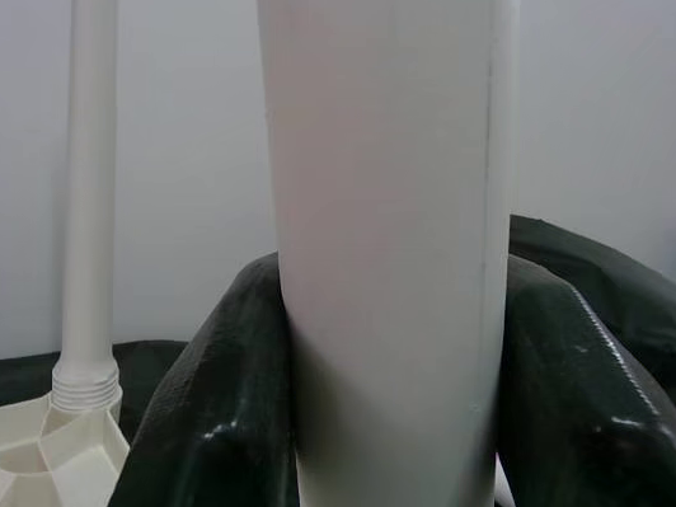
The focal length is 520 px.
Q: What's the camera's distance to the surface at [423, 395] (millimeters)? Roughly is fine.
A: approximately 64 mm
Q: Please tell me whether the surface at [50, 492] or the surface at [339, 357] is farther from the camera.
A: the surface at [50, 492]
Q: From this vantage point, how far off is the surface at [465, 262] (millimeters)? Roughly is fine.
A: approximately 61 mm
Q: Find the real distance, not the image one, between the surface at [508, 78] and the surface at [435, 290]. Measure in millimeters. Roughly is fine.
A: approximately 26 mm
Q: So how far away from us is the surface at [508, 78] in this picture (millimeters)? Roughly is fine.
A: approximately 60 mm
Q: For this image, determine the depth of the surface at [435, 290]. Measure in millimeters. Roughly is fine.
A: approximately 61 mm
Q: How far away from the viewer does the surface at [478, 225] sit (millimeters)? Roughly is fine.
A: approximately 61 mm
